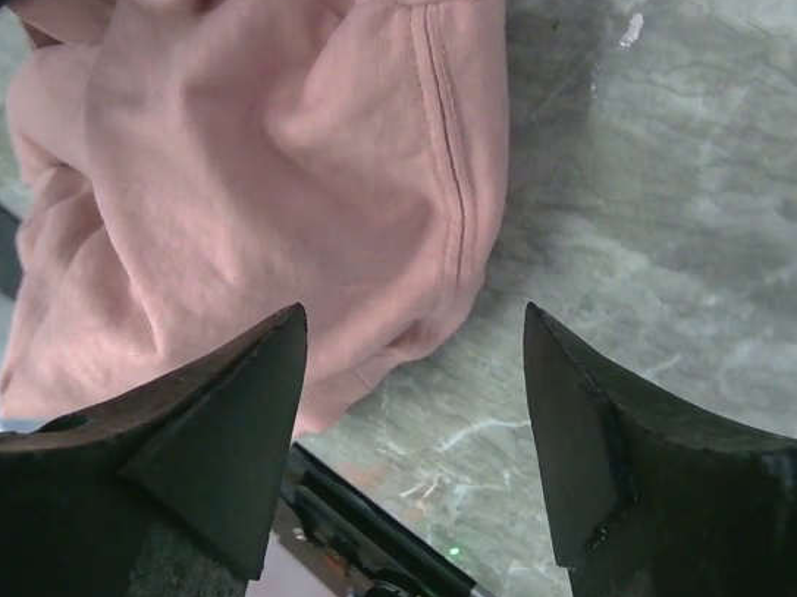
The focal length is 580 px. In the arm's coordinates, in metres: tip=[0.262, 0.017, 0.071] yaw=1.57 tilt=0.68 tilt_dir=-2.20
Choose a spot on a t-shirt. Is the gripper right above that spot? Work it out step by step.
T-shirt: pixel (245, 121)
Spot straight below the gripper: (468, 272)
Error right in the image ≈ -0.054 m
Error up in the image ≈ 0.044 m
Image right, in the arm's axes = (cos(yaw), sin(yaw)) = (cos(1.57), sin(1.57)) = (0.001, 1.000)
Image up, in the arm's axes = (-sin(yaw), cos(yaw)) = (-1.000, 0.001)
Move = error right · image right + error up · image up = -0.054 · (0.001, 1.000) + 0.044 · (-1.000, 0.001) = (-0.044, -0.054) m
Target = tip + move = (0.262, 0.017) + (-0.044, -0.054) = (0.218, -0.037) m
Distance to move = √((-0.044)² + (-0.054)²) = 0.070 m
Lined up (within 0.02 m)? 0.070 ≥ 0.02, so no
